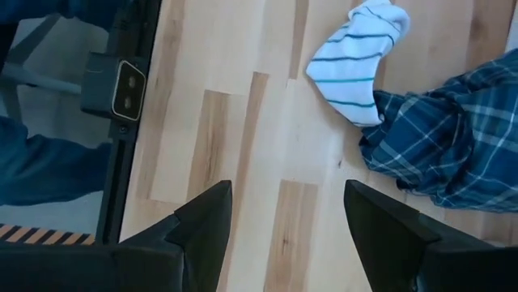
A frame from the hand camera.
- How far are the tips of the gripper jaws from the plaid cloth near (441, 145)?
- 162 mm
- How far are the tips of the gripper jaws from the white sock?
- 161 mm
